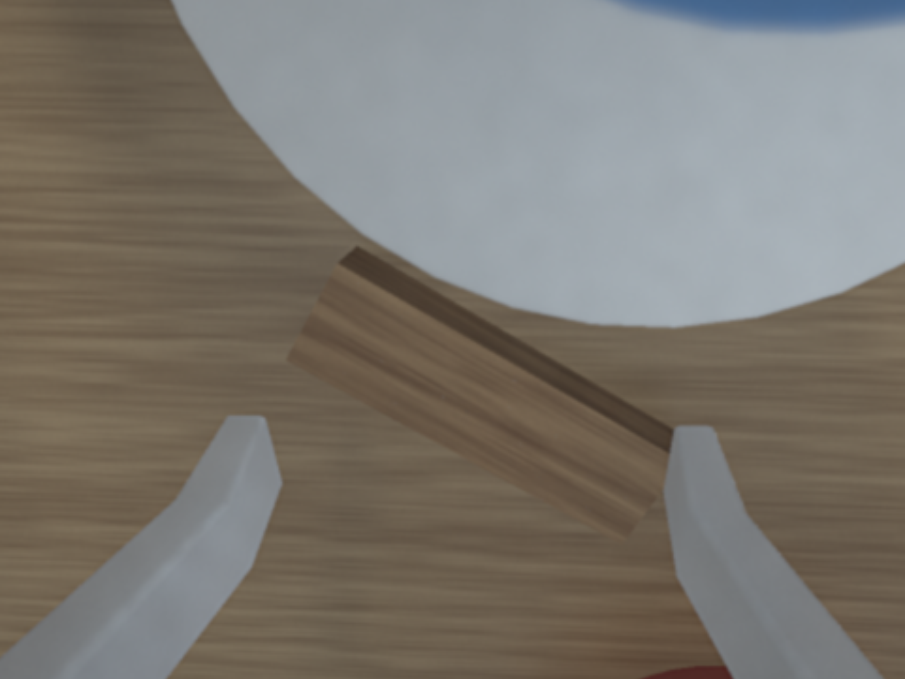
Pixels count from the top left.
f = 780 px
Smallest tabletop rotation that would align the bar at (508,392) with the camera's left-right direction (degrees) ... 29
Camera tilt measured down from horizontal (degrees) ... 69
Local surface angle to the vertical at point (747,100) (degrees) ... 36
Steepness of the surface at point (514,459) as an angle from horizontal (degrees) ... 0
